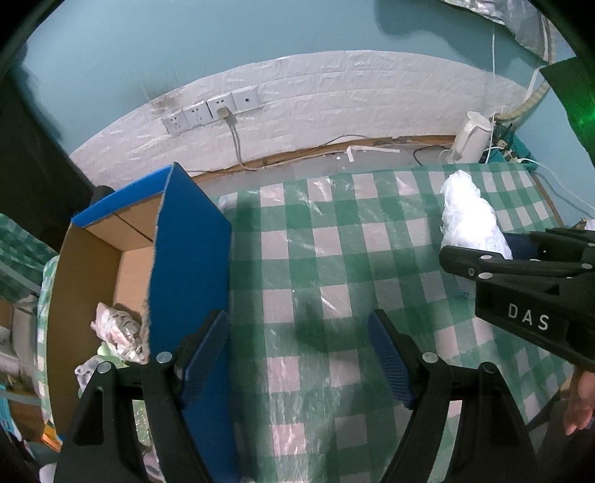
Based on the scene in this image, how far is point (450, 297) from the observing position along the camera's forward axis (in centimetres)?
21.9

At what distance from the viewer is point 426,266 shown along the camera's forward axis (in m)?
0.238

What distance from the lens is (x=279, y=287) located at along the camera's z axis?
0.233 m

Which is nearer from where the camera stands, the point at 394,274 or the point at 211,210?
the point at 211,210

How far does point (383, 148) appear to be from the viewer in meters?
0.814

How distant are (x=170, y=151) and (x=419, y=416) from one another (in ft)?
3.034

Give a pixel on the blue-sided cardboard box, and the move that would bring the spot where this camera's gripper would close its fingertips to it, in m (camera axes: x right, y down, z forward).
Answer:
(190, 238), offset (-0.085, -0.044, 0.039)

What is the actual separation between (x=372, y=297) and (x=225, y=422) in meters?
0.194

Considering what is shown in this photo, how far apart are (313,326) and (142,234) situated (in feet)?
0.801

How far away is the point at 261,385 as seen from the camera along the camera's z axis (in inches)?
7.33

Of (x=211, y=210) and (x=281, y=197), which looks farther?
(x=281, y=197)

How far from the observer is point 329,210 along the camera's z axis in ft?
0.886

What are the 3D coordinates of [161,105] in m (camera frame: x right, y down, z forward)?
(-0.433, -0.468, 0.531)

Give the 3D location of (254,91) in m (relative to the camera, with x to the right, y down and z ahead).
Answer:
(-0.127, -0.492, 0.575)

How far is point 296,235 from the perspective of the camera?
0.853 feet

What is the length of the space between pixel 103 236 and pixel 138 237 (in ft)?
0.221

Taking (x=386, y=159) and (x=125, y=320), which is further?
(x=386, y=159)

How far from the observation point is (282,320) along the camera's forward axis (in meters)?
0.218
